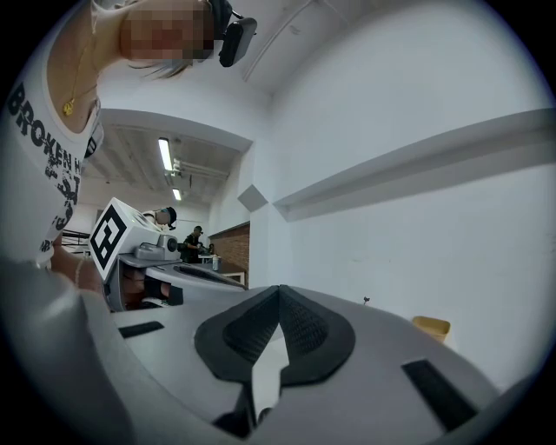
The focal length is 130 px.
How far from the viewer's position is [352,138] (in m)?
0.570

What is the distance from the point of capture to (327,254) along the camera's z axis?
81.6 centimetres

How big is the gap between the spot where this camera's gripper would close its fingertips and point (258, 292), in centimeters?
1.6

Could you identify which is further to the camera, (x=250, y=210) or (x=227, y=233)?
(x=227, y=233)

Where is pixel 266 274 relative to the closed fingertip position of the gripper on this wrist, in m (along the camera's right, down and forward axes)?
(-0.109, 0.396, 0.939)

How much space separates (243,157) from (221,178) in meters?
2.453

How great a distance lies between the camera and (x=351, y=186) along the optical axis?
2.365 ft

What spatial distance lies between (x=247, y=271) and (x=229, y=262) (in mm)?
1088

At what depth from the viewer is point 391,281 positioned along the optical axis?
18.90 inches

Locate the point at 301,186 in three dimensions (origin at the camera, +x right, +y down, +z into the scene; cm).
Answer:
(14.6, -22.9, 85.4)

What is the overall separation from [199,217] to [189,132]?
5631 millimetres

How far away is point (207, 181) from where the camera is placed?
4.208 meters

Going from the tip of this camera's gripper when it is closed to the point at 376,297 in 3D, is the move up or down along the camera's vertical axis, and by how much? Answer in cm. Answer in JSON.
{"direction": "down", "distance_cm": 33.9}

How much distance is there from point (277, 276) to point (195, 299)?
104.9cm

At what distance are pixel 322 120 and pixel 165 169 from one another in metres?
4.022

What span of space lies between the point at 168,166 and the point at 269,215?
11.050 feet

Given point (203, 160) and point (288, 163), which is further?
point (203, 160)

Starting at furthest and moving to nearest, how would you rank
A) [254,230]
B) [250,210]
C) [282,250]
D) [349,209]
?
[250,210]
[254,230]
[282,250]
[349,209]

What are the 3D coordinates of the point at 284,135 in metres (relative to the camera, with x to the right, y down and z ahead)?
(0.042, -0.811, 1.115)

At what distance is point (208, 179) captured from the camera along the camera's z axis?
411.0 centimetres

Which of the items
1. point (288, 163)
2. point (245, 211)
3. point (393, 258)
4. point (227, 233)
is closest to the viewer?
point (393, 258)

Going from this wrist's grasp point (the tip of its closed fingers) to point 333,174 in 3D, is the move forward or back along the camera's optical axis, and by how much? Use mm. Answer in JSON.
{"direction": "forward", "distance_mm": 554}

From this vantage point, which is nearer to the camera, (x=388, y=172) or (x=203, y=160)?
(x=388, y=172)

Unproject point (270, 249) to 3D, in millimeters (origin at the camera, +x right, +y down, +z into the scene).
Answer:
(-79, 237, 1072)

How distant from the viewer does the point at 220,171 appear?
3.242 m

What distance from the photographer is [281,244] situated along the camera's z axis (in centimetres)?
112.6

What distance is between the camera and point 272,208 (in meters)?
1.156
